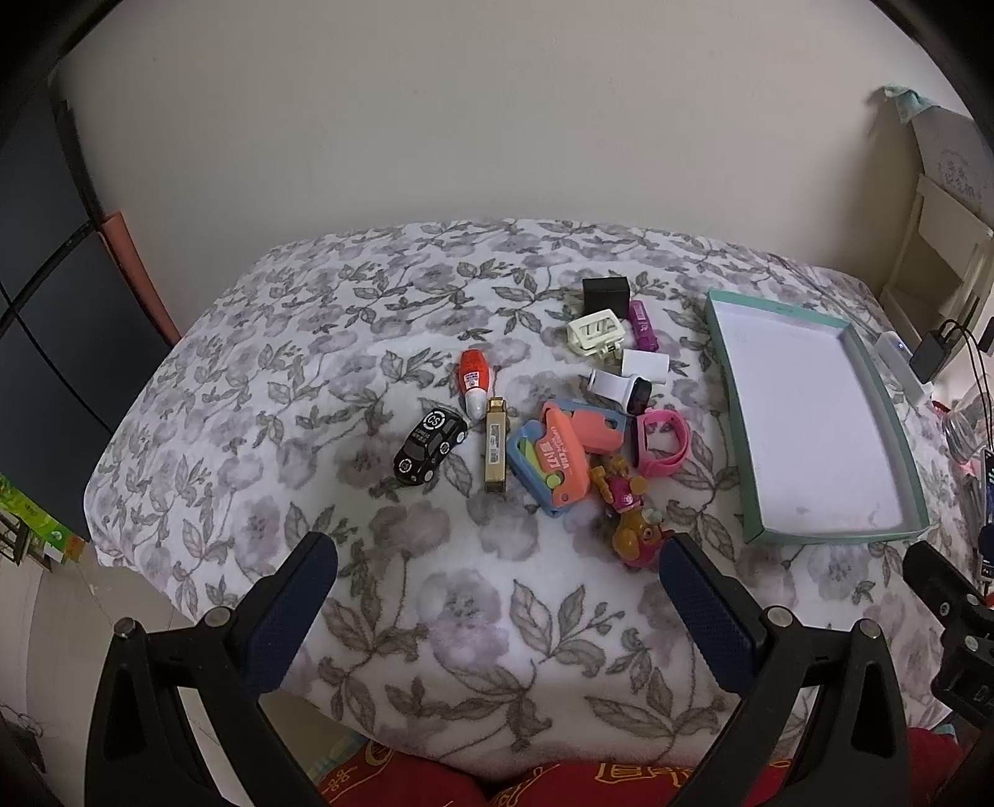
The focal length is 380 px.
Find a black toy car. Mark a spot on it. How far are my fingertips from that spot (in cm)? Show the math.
Where the fingertips would meet: at (495, 526), depth ≈ 13.1 cm
Black toy car: at (440, 429), depth ≈ 30.6 cm
Ahead = object depth − fingertip depth = 30.6 − 13.1 = 17.5 cm
Right of the fingertips ≈ -4.4 cm
Down from the fingertips ≈ -3.2 cm
Straight-line distance = √(ahead² + right² + down²) = √(17.5² + (-4.4)² + (-3.2)²) = 18.3 cm
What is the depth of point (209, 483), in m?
0.331
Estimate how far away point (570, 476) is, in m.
0.263
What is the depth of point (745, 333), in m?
0.365
